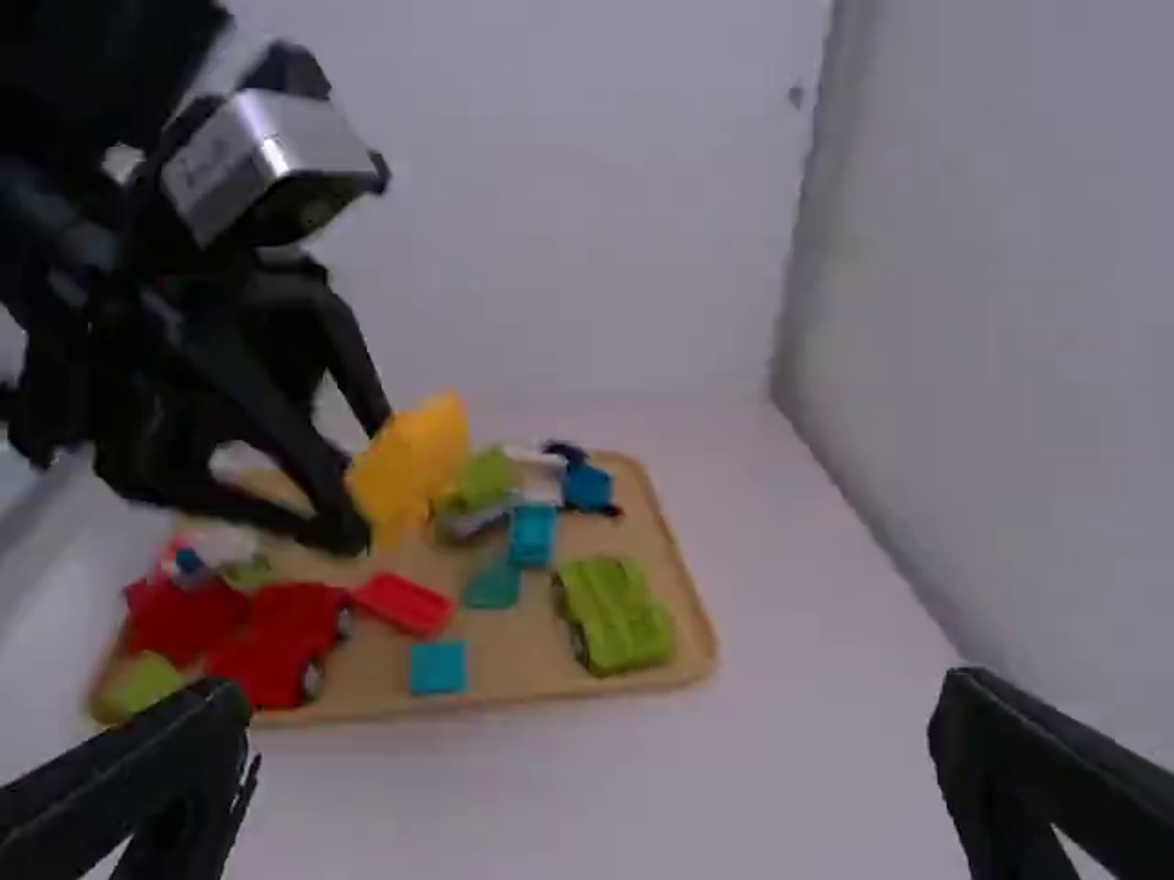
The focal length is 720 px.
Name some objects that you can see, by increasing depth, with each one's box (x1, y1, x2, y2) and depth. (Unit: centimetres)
- green toy block: [95, 651, 183, 722], 40.1 cm
- red toy block: [204, 631, 323, 710], 41.3 cm
- red toy car: [205, 583, 352, 710], 41.9 cm
- blue toy block: [409, 640, 468, 695], 42.5 cm
- red toy car: [125, 578, 249, 669], 44.4 cm
- red toy block: [249, 581, 350, 653], 45.0 cm
- green toy car: [554, 556, 675, 676], 45.8 cm
- wooden tray: [246, 453, 717, 724], 46.4 cm
- red toy block: [352, 572, 455, 636], 47.9 cm
- green toy block: [460, 559, 521, 610], 50.4 cm
- green toy block: [446, 446, 521, 512], 54.4 cm
- blue toy block: [508, 504, 558, 568], 54.6 cm
- blue toy block: [563, 464, 613, 512], 59.1 cm

